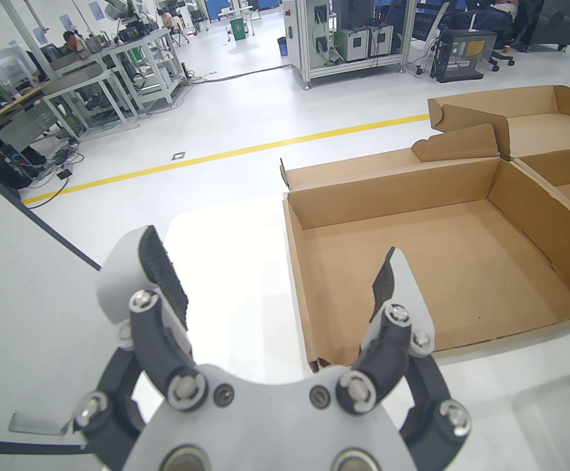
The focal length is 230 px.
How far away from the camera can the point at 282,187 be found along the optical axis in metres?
1.632

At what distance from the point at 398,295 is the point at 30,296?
549 mm

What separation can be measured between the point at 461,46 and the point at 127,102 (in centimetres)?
404.7

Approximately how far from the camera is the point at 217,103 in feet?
9.549

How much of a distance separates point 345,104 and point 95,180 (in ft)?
8.787

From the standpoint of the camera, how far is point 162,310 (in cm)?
8.2

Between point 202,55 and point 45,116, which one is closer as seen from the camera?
point 45,116

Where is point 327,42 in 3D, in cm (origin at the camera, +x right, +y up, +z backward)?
(47.4, 214.1, -245.8)

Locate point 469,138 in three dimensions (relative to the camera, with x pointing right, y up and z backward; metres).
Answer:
(0.306, 0.161, -0.374)

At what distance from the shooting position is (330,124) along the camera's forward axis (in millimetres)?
2112

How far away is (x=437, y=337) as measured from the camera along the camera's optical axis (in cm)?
23.8

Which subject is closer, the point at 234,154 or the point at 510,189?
the point at 510,189

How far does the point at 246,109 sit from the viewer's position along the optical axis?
2.630 meters

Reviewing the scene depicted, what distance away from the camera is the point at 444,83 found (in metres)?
2.382

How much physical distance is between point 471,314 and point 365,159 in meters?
0.414

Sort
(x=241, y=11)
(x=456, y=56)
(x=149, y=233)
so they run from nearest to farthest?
(x=149, y=233), (x=456, y=56), (x=241, y=11)

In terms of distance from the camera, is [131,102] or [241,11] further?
[241,11]

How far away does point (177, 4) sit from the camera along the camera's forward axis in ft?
15.717

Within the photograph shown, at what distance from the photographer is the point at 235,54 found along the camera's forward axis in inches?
169.69

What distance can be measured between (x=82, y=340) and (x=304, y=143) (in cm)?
193.7

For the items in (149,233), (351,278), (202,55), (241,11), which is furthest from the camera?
(241,11)

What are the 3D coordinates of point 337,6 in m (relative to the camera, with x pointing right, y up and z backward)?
(0.612, 2.646, -2.501)

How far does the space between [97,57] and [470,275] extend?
4.167 m
